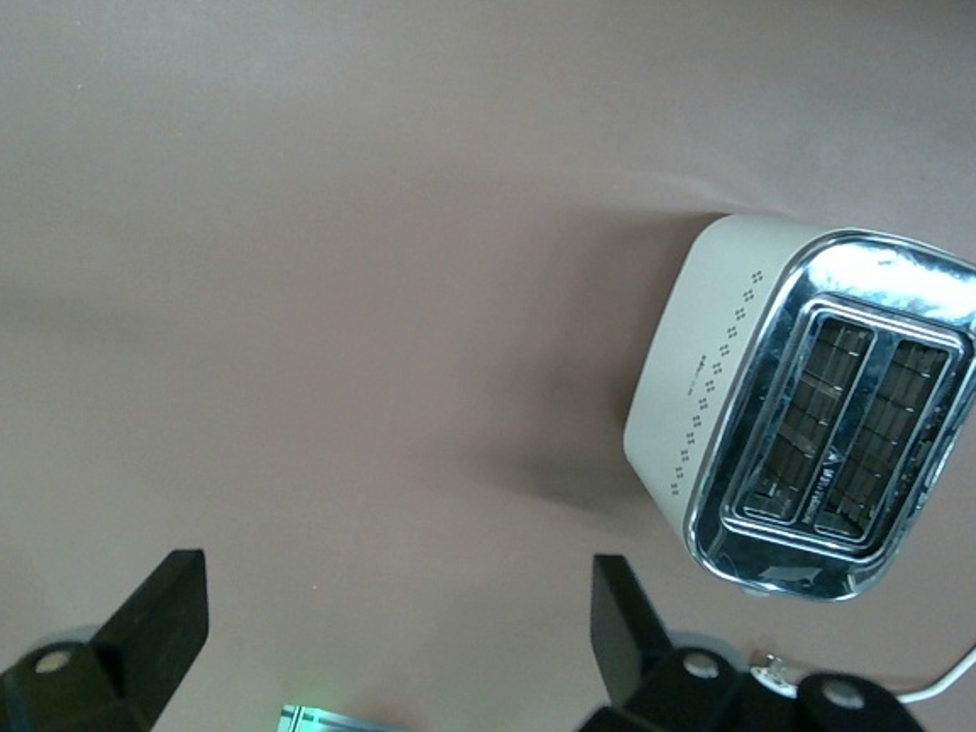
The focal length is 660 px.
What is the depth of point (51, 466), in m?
0.606
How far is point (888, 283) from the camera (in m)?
0.395
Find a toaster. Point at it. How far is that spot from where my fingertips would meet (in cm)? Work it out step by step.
Where the fingertips would meet: at (405, 568), depth ≈ 16.4 cm
Toaster: at (814, 373), depth ≈ 44.0 cm
Forward = object depth - fingertip depth = 44.0 - 16.4 = 27.6 cm
Right of the fingertips ≈ 25.8 cm
Down from the fingertips ≈ -3.0 cm
Straight-line distance = √(forward² + right² + down²) = √(27.6² + 25.8² + (-3.0)²) = 37.9 cm
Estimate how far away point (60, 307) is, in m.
0.570
